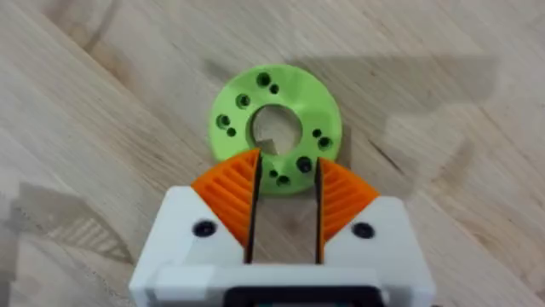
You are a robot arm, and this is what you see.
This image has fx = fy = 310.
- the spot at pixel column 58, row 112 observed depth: 9.4 in.
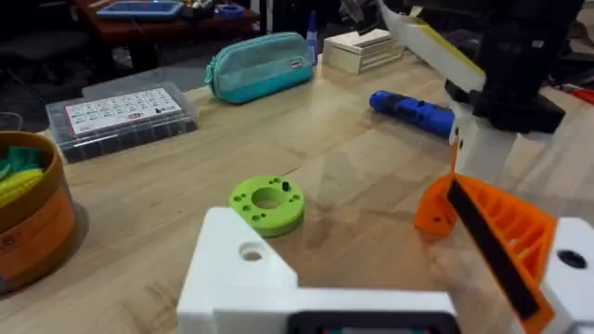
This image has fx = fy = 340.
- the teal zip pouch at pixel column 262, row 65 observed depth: 25.3 in.
